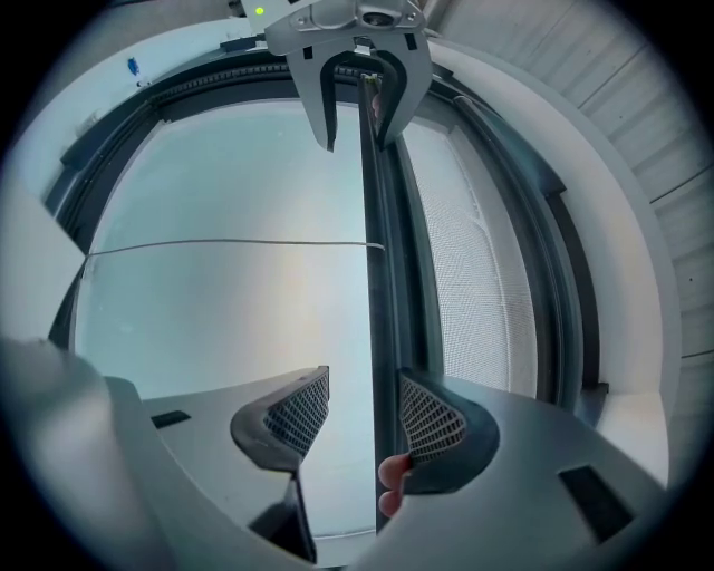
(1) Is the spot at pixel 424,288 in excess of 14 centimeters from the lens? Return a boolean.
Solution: False
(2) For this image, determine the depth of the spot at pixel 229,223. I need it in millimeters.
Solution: 156 millimeters
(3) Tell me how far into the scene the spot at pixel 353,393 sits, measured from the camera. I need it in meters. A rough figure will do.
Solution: 0.15 meters
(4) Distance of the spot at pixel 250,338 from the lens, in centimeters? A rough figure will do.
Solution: 14 centimeters
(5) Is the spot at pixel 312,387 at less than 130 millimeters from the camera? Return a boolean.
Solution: True
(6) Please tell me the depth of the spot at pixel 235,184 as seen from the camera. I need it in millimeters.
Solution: 168 millimeters
